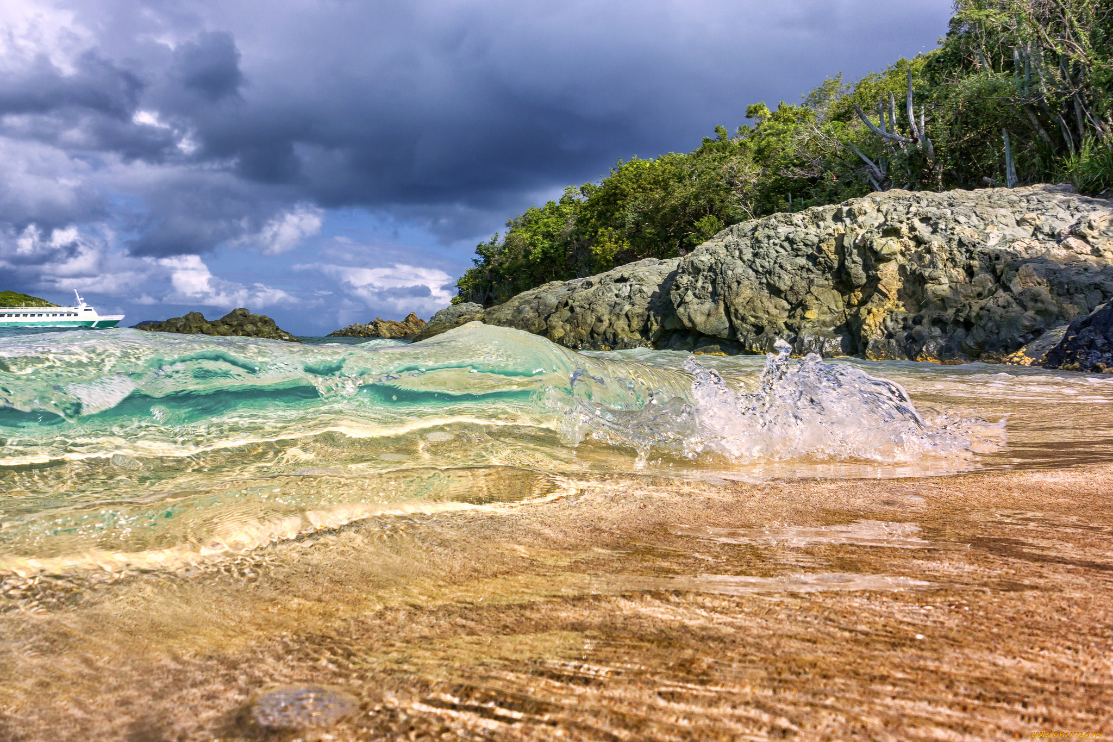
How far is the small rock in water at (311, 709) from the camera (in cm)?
81.7
